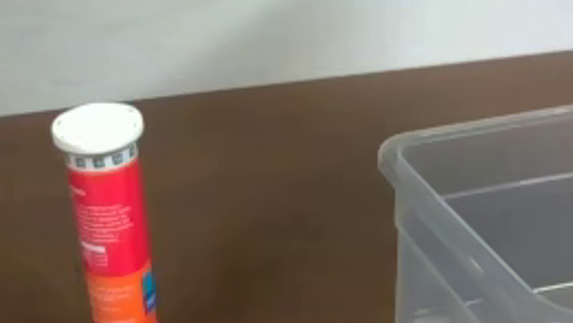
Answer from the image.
In this image, is the spot at pixel (117, 319) over 9 in away from the camera?
Answer:
yes
which is deeper the spot at pixel (233, 88) or the spot at pixel (356, 264)
Answer:
the spot at pixel (233, 88)
Work out how far the spot at pixel (339, 56) is from the camera's viewpoint.
Answer:
25.8 in
For this photo, is the spot at pixel (102, 225) or the spot at pixel (185, 40) closer to the camera?
Answer:
the spot at pixel (102, 225)
Depth reading at the spot at pixel (372, 135)?
Answer:
21.9 in
How far from the spot at pixel (372, 135) is the spot at pixel (356, 264)?
Answer:
6.5 in
Measure the straight-line distance from the spot at pixel (339, 56) to the spot at pixel (102, 225).
Answer:
16.6 in
